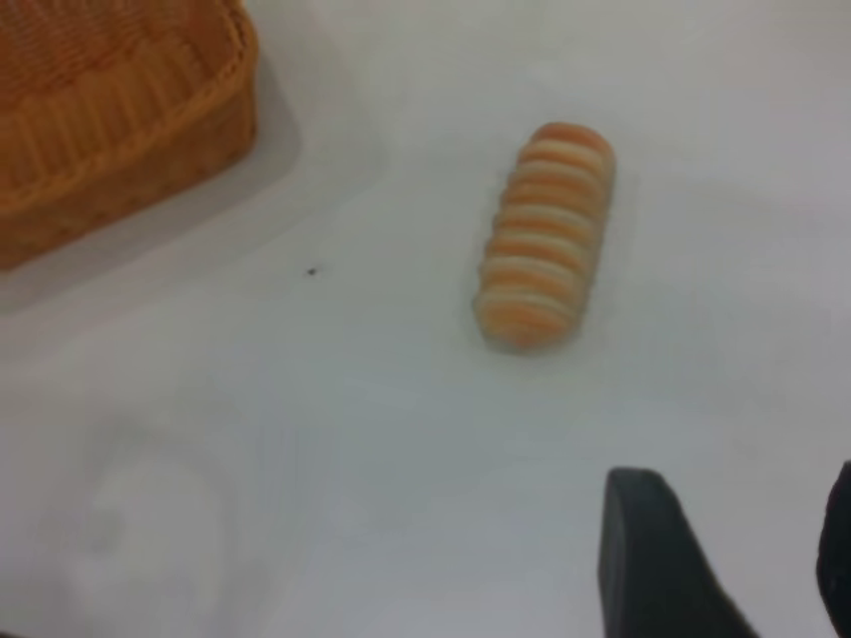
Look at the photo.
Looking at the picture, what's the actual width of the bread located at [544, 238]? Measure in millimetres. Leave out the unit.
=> 64
